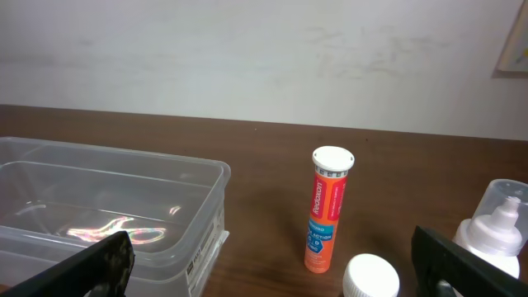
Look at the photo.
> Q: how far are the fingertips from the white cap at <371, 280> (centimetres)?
9.1 cm
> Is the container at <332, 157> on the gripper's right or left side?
right
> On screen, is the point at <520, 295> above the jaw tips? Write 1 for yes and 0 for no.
0
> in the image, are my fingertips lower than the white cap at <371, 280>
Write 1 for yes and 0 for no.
0
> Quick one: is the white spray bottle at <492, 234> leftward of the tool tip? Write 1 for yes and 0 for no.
0
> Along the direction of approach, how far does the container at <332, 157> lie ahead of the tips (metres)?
0.127 m
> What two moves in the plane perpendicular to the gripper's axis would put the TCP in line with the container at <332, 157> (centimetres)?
5.8 cm right, 2.9 cm down
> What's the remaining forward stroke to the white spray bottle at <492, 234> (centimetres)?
6.9 cm
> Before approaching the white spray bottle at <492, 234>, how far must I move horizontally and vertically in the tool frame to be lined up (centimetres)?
15.6 cm right, 5.7 cm down
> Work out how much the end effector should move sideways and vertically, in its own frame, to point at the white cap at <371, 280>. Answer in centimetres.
6.1 cm right, 5.8 cm down
